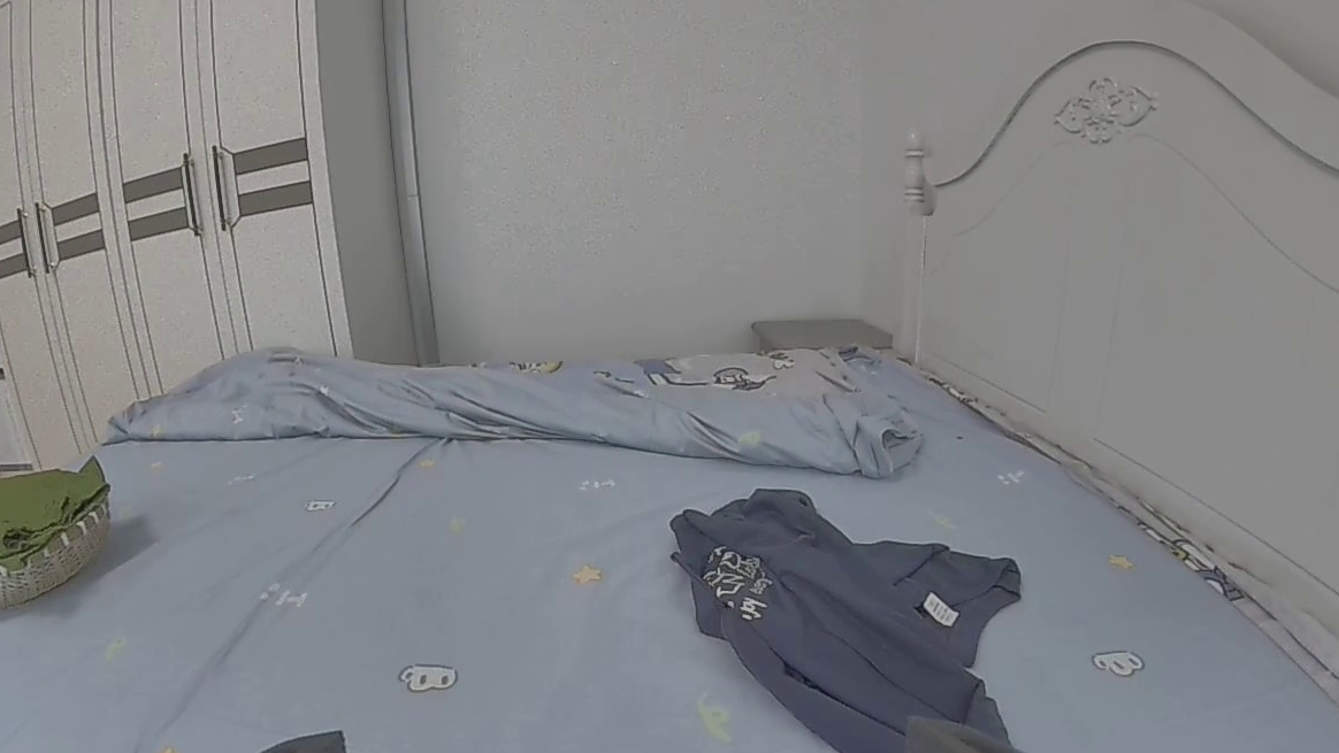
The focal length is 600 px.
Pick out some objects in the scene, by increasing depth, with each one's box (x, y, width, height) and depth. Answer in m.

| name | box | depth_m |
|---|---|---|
| light blue blanket | [108, 351, 813, 127] | 0.794 |
| gray nightstand | [752, 318, 140, 34] | 1.744 |

